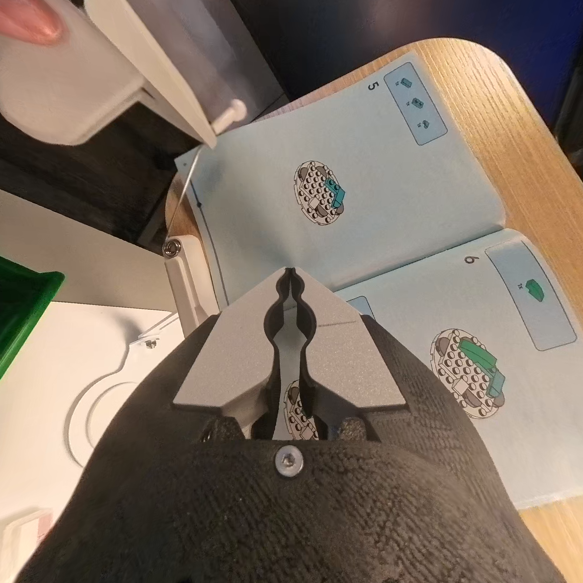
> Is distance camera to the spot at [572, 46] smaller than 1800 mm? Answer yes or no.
yes
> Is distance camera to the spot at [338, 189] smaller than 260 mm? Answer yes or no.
yes
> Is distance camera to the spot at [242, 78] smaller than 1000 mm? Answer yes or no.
no
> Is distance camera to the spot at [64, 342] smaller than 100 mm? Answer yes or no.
no
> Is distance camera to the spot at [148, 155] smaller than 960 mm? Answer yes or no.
no
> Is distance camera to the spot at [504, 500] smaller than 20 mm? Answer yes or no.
no
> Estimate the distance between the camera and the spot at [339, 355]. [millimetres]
79 mm
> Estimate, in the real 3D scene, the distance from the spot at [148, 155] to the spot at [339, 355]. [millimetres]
1856 mm
